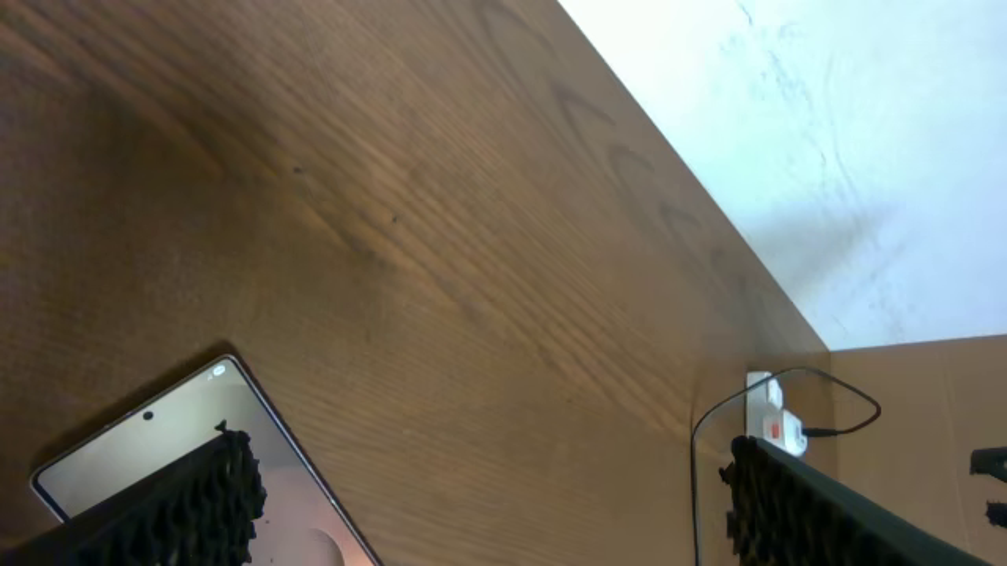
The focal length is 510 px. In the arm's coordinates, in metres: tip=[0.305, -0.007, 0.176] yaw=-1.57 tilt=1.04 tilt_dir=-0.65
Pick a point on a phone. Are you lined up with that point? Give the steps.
Phone: pixel (306, 532)
Spot straight below the gripper: (190, 447)
Gap right in the picture ≈ 0.056 m
Gap up in the picture ≈ -0.039 m
Picture right, in the arm's axes = (cos(yaw), sin(yaw)) = (cos(-1.57), sin(-1.57)) = (0.001, -1.000)
Picture up, in the arm's axes = (-sin(yaw), cos(yaw)) = (1.000, 0.001)
Move = gap right * picture right + gap up * picture up = 0.056 * (0.001, -1.000) + (-0.039) * (1.000, 0.001) = (-0.039, -0.056) m
Target = tip + move = (0.305, -0.007) + (-0.039, -0.056) = (0.266, -0.063) m
Distance to move = sqrt((-0.039)^2 + (-0.056)^2) = 0.068 m
Lined up (within 0.02 m)? 0.068 >= 0.02, so no
